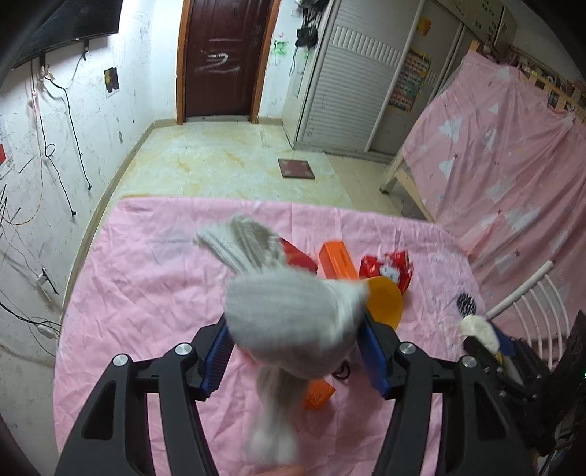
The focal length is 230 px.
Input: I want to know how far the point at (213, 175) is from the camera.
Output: 1.49 m
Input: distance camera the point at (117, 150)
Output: 1.18 m
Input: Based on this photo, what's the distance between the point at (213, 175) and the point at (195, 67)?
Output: 1.35 m
